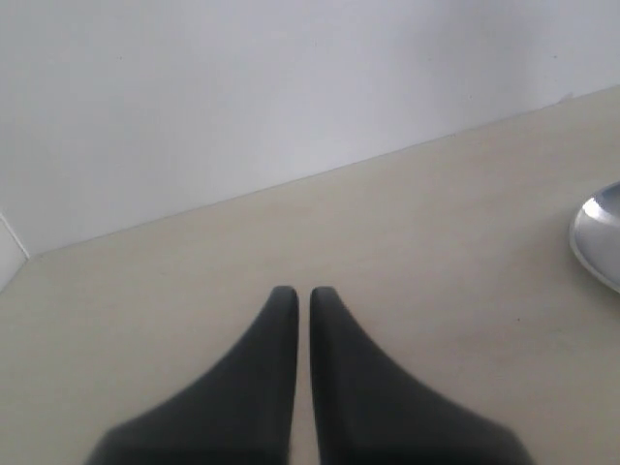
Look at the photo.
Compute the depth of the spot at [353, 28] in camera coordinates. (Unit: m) It's about 0.596m away.
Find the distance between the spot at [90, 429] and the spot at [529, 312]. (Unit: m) 0.359m or so.
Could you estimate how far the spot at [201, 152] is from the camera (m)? The depth is 0.662m.
